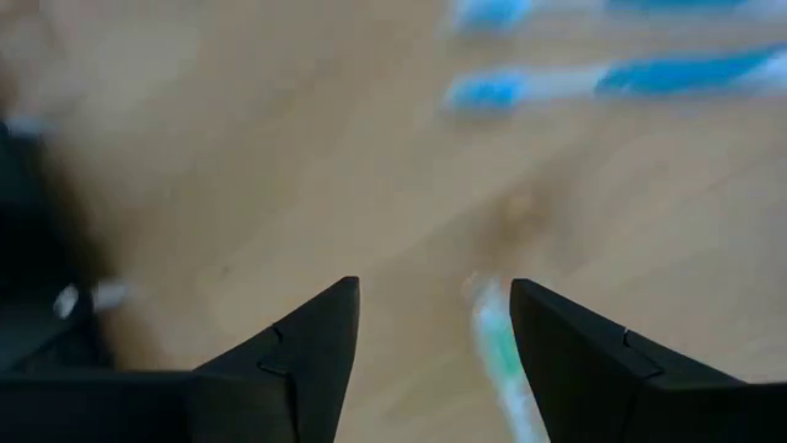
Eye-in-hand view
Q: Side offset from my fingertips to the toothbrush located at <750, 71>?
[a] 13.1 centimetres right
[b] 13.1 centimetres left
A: a
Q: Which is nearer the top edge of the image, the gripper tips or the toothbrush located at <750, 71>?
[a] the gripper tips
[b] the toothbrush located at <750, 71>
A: b
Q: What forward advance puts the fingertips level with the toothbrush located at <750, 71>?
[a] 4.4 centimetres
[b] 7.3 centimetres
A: b
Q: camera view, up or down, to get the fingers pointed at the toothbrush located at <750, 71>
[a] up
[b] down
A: a
